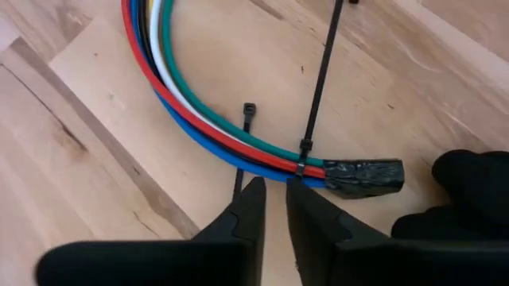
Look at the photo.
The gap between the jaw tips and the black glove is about 3.3 in.
